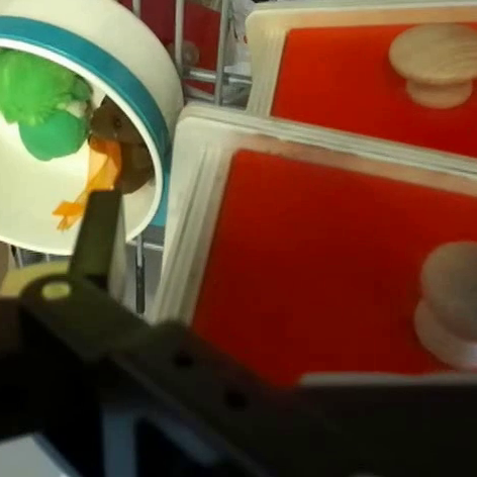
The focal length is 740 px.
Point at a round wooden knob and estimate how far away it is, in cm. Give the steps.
Location: (441, 53)
Endpoints: (441, 23), (441, 107)
Size in the image = 107 - 23 = 84 px
True size ≈ 3.1 cm
Distance from the camera = focal length · true size / size in the image = 740 · 3.1 / 84 = 27.3 cm
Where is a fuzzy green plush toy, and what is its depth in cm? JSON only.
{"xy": [40, 93], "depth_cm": 33.7}
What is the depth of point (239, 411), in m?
0.082
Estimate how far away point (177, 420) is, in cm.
8.4
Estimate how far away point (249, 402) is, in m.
0.083
